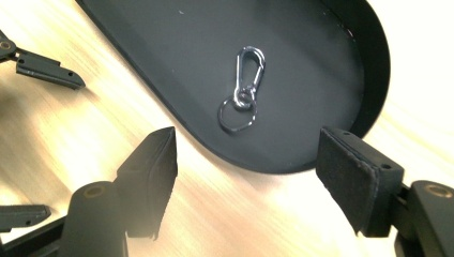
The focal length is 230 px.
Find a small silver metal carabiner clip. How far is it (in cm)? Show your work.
Pixel: (243, 99)
Edge pixels: (230, 132), (259, 49)
Size in the image = √((259 − 230)² + (132 − 49)²) = 88 px
Physical size ≈ 7.1 cm
Distance = focal length × physical size ÷ size in the image = 230 × 7.1 ÷ 88 = 18.6 cm
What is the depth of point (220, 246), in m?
0.168
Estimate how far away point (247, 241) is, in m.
0.168
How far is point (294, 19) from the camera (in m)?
0.190
